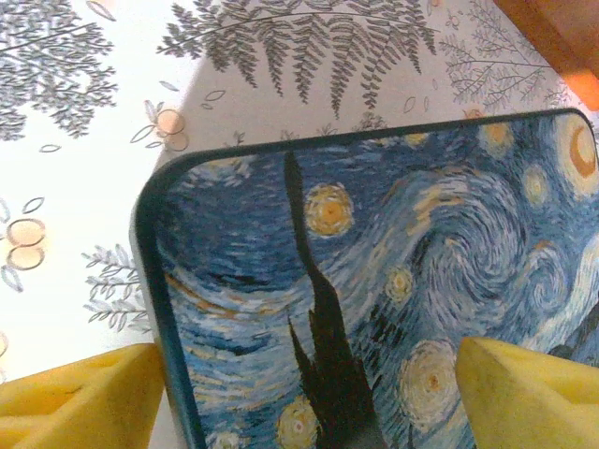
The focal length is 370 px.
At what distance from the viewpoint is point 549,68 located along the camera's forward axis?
27.4 cm

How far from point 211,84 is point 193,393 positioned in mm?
120

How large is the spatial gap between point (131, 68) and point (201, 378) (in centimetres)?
11.7

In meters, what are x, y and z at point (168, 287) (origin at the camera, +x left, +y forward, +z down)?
(0.026, 0.070, 0.012)

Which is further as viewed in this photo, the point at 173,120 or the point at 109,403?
the point at 173,120

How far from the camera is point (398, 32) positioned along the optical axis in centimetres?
20.1

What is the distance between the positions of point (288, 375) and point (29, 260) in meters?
0.10

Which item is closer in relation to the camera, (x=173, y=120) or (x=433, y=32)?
(x=173, y=120)

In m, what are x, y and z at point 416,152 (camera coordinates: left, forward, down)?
(-0.029, 0.094, -0.019)

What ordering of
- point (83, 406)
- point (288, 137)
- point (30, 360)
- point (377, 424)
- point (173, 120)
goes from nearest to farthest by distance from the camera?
1. point (83, 406)
2. point (377, 424)
3. point (30, 360)
4. point (173, 120)
5. point (288, 137)

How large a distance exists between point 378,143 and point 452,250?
0.123 ft

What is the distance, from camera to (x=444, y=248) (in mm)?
99

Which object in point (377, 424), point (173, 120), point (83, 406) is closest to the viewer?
point (83, 406)

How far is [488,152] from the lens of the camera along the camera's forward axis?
4.30 inches

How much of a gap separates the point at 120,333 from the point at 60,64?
3.77 inches

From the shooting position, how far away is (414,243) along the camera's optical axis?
0.09m

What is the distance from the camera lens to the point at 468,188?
10.3 cm

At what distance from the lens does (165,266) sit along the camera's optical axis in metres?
0.07

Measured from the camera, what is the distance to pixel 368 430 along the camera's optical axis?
0.281 ft

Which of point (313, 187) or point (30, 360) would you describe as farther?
point (30, 360)

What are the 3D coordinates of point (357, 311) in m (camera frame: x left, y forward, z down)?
(-0.013, 0.086, 0.020)

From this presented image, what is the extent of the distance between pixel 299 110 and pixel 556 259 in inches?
4.67

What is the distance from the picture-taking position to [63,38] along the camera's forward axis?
0.12 m
